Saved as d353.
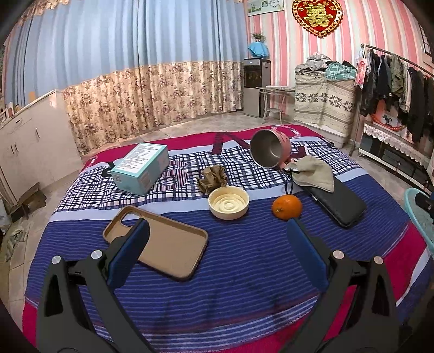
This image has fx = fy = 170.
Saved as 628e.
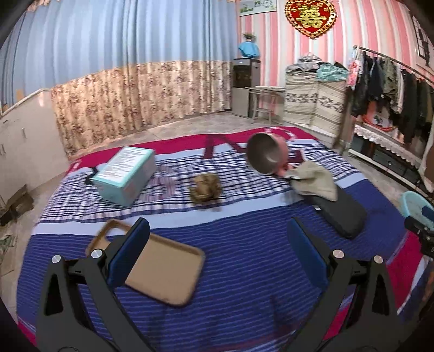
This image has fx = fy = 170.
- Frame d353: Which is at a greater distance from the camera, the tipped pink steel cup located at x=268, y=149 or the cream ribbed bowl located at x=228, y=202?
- I'd go with the tipped pink steel cup.
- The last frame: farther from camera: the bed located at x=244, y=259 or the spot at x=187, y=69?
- Looks like the spot at x=187, y=69.
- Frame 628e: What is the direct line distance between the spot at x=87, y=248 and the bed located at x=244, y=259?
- I'd say 20.3 cm.
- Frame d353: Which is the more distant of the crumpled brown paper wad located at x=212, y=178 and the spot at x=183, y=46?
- The spot at x=183, y=46, by depth.
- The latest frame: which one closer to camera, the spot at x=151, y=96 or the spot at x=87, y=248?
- The spot at x=87, y=248 is closest.
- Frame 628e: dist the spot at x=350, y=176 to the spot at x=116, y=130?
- My estimate is 232.9 cm.
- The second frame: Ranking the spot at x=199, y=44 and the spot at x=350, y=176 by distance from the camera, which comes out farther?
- The spot at x=199, y=44, it's more distant.
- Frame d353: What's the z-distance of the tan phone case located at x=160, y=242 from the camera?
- Depth: 19.7 cm.
